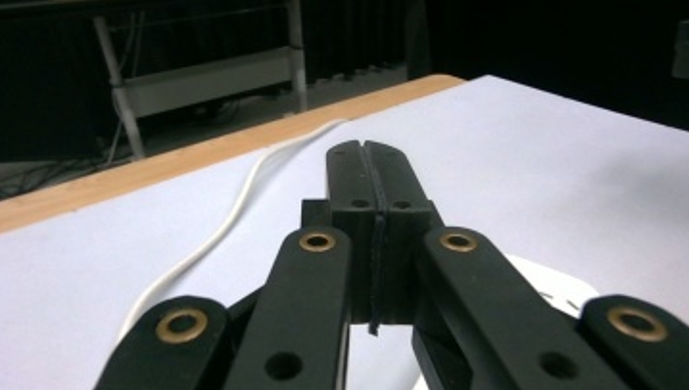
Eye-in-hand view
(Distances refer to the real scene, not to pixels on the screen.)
How far is it from the spot at pixel (16, 168) over to the spot at pixel (574, 248)?
roughly 217.2 centimetres

What's the distance to the spot at pixel (183, 243) from the camera position?
Approximately 33.7 centimetres.

Judging from the image, how far is the spot at pixel (505, 181) from the spot at pixel (183, 243)?
About 30.4 centimetres.

Depth reading at the spot at pixel (248, 50)?
About 231.2 centimetres from the camera.

